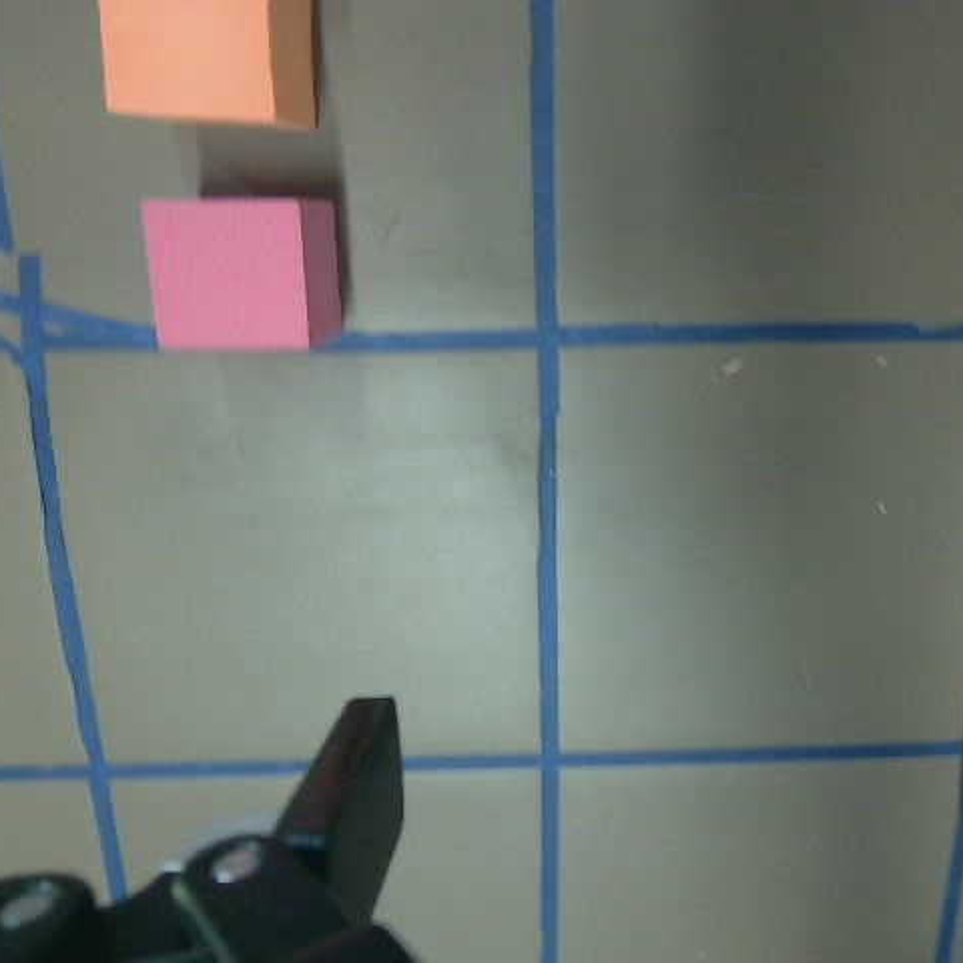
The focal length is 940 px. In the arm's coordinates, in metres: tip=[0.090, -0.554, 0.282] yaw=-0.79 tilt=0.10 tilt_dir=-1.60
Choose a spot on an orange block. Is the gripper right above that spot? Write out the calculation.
Orange block: pixel (217, 61)
Where the gripper would land: (608, 388)
Error right in the image ≈ -0.143 m
Error up in the image ≈ 0.137 m
Image right, in the arm's axes = (cos(yaw), sin(yaw)) = (cos(-0.79), sin(-0.79)) = (0.704, -0.710)
Image up, in the arm's axes = (-sin(yaw), cos(yaw)) = (0.710, 0.704)
Move = error right × image right + error up × image up = -0.143 × (0.704, -0.710) + 0.137 × (0.710, 0.704) = (-0.003, 0.198) m
Goal = tip + move = (0.090, -0.554) + (-0.003, 0.198) = (0.087, -0.356) m
Distance to move = √((-0.003)² + 0.198²) = 0.198 m
Lined up (within 0.02 m)? 0.198 ≥ 0.02, so no
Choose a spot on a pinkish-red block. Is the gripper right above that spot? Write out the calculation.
Pinkish-red block: pixel (243, 271)
Where the gripper would land: (608, 388)
Error right in the image ≈ -0.142 m
Error up in the image ≈ 0.061 m
Image right, in the arm's axes = (cos(yaw), sin(yaw)) = (cos(-0.79), sin(-0.79)) = (0.704, -0.710)
Image up, in the arm's axes = (-sin(yaw), cos(yaw)) = (0.710, 0.704)
Move = error right × image right + error up × image up = -0.142 × (0.704, -0.710) + 0.061 × (0.710, 0.704) = (-0.057, 0.144) m
Goal = tip + move = (0.090, -0.554) + (-0.057, 0.144) = (0.033, -0.410) m
Distance to move = √((-0.057)² + 0.144²) = 0.155 m
Lined up (within 0.02 m)? 0.155 ≥ 0.02, so no
